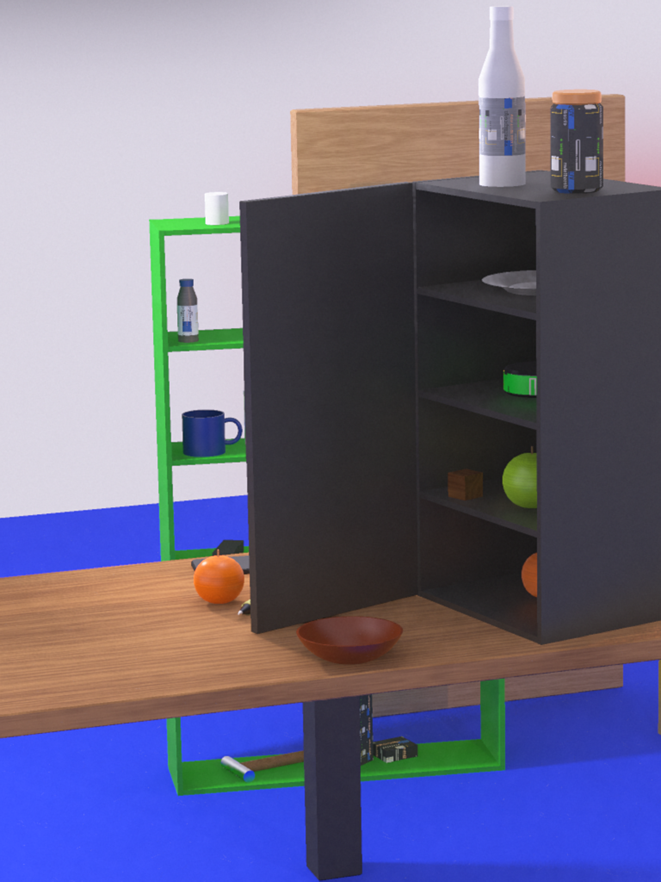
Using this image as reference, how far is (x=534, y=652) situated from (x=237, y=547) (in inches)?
88.87

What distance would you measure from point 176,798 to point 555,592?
91.87 inches

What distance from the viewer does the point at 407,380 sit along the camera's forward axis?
351.6 centimetres

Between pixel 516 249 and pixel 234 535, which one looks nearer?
pixel 516 249

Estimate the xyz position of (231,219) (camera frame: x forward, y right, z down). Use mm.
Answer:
(5441, -208, -463)

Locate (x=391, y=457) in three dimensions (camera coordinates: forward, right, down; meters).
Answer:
(3.518, 0.082, 0.023)

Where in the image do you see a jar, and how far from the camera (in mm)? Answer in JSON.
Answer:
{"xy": [577, 141], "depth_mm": 3291}

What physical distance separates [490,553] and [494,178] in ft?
1.81

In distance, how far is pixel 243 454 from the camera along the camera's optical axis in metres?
5.43

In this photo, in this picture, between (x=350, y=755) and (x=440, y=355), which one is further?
(x=350, y=755)

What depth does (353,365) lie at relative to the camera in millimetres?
3451

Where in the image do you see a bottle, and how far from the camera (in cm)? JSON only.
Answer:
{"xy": [502, 107], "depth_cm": 337.8}

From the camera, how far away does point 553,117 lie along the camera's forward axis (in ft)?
10.84

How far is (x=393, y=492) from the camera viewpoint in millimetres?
3531

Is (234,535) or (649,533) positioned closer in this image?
(649,533)

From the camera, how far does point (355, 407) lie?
3465mm

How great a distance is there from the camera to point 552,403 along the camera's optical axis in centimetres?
329.3

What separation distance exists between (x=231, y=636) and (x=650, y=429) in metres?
0.61

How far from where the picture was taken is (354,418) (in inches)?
136.44
